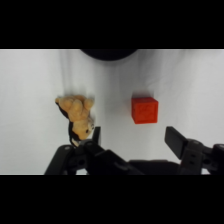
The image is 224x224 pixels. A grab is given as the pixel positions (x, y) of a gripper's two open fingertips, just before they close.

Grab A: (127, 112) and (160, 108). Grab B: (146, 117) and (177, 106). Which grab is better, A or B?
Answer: A

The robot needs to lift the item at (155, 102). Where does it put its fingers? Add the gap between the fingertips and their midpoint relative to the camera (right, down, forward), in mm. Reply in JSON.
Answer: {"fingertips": [[126, 112], [160, 107]], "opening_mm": 89, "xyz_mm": [82, -10, 321]}

